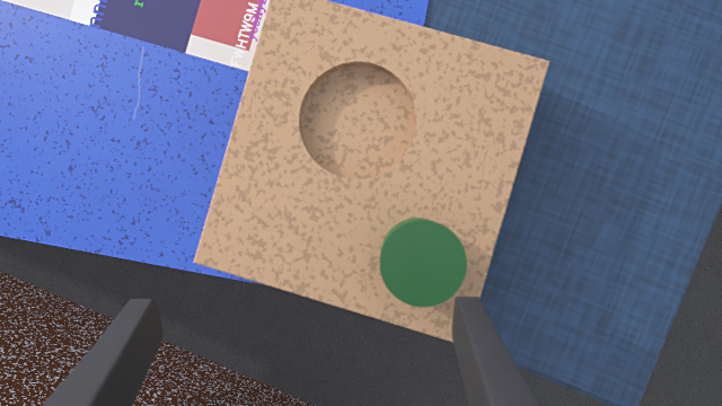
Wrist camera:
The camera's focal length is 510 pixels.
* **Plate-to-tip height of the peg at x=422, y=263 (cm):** 2.9
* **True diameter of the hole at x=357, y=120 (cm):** 4.0
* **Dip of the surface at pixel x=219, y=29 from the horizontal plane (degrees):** 0
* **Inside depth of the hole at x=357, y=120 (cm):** 0.6
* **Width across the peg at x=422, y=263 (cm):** 2.5
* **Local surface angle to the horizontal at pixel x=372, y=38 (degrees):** 0
